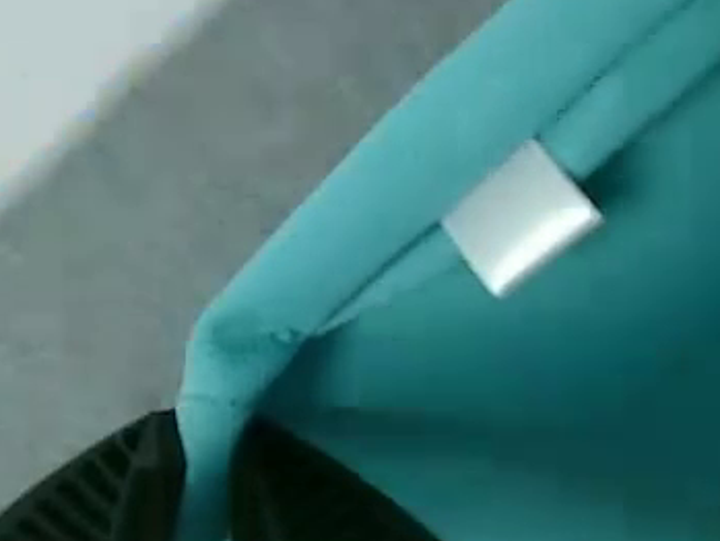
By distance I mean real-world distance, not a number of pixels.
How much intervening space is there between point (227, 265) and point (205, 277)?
14 mm

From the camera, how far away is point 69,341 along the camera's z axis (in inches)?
18.87

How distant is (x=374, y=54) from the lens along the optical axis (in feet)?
1.448

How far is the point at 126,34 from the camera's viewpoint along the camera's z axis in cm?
52.0

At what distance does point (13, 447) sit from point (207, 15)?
0.258 metres

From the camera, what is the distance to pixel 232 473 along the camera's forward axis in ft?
0.407

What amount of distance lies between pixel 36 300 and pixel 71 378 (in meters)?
0.062

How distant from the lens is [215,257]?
1.466 ft

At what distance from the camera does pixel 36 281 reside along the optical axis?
1.678ft

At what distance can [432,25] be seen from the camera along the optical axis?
43.1cm

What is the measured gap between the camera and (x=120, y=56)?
0.528 metres

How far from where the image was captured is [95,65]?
52.5cm

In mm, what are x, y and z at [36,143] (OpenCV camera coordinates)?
(-194, -76, 542)

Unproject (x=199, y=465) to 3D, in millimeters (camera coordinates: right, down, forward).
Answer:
(-22, 26, 125)

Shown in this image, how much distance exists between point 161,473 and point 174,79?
42.4cm

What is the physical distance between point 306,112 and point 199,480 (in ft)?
1.123

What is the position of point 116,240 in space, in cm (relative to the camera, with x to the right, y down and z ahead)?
(-13.0, -1.6, 48.9)

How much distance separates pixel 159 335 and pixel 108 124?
15.0cm
